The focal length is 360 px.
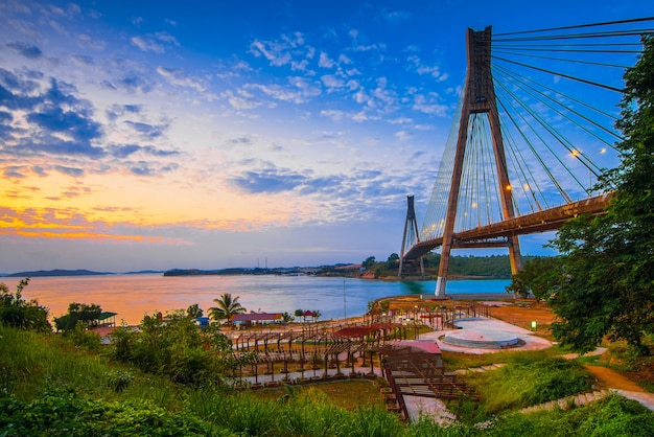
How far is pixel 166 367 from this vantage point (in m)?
9.05

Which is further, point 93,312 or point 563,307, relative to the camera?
point 93,312

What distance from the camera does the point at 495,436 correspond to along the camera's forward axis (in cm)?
601

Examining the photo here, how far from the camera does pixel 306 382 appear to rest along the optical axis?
16.2m

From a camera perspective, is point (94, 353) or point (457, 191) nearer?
point (94, 353)

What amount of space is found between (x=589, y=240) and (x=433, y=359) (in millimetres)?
6989

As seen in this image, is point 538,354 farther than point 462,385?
Yes

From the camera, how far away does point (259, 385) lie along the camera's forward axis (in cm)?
1563

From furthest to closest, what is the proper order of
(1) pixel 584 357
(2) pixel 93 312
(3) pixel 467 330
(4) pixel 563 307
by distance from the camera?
(2) pixel 93 312 > (3) pixel 467 330 > (1) pixel 584 357 > (4) pixel 563 307

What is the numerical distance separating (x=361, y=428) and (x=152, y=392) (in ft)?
11.4

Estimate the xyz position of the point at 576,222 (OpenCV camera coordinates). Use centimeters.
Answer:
(796, 12, 1161)

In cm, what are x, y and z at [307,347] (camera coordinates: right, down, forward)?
(-141, 940, 2648)

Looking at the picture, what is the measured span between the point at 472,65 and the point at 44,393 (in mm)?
45720

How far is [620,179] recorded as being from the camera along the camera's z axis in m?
10.6

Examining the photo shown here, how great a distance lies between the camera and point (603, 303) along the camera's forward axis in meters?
10.6

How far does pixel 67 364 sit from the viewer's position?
6.60 metres

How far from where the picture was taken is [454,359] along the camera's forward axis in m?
18.0

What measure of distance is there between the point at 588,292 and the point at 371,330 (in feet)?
43.6

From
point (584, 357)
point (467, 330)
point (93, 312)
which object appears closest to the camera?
point (584, 357)

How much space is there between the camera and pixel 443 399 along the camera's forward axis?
12109mm

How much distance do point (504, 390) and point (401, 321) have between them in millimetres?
23326

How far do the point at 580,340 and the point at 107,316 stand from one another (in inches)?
1822

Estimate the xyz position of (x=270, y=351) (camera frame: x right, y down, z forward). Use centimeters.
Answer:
(-367, 858, 2341)
